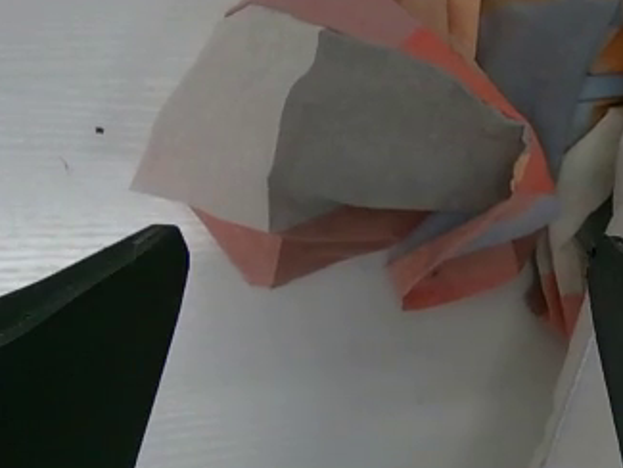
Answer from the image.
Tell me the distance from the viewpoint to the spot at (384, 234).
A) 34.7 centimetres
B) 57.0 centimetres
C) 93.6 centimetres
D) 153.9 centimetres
A) 34.7 centimetres
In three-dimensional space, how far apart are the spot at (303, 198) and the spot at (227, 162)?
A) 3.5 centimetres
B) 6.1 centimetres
A) 3.5 centimetres
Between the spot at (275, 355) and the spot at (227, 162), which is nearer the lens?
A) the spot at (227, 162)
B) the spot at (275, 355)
A) the spot at (227, 162)
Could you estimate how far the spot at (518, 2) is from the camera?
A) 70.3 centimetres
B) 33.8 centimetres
B) 33.8 centimetres
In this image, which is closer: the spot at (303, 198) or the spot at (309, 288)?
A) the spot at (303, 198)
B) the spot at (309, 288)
A) the spot at (303, 198)
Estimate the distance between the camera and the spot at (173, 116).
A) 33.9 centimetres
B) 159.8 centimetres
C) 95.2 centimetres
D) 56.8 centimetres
A) 33.9 centimetres
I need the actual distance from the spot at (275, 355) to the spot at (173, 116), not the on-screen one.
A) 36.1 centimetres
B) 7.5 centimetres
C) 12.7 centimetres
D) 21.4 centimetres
C) 12.7 centimetres
